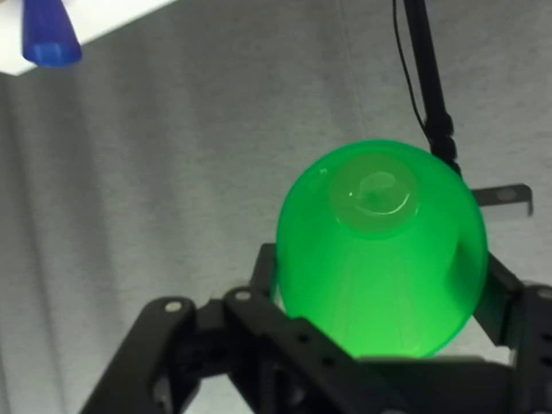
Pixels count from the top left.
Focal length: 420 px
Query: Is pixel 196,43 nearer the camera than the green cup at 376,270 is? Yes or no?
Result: no
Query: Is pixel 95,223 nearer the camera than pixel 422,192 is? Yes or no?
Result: no
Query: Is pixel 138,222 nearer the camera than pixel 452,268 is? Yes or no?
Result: no
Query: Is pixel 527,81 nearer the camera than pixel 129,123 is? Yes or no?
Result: yes
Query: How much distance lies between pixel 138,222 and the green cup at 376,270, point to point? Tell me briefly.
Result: Estimated: 99.6 cm.
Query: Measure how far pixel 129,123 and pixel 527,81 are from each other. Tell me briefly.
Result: Close to 89.2 cm.
